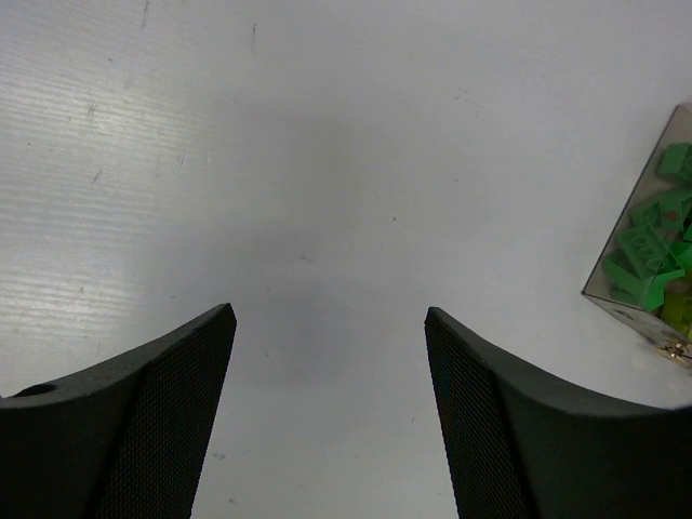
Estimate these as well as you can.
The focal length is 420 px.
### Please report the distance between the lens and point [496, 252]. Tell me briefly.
From where the picture was taken, point [496, 252] is about 0.371 meters away.

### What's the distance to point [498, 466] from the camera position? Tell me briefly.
From the viewpoint of this photo, point [498, 466] is 0.080 meters away.

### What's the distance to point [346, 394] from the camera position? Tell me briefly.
Seen from the camera, point [346, 394] lies at a depth of 0.341 meters.

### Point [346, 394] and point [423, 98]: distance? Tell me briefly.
The Euclidean distance from point [346, 394] to point [423, 98] measures 0.239 meters.

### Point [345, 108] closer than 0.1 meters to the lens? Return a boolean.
false

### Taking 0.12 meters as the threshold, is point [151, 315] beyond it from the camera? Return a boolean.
true

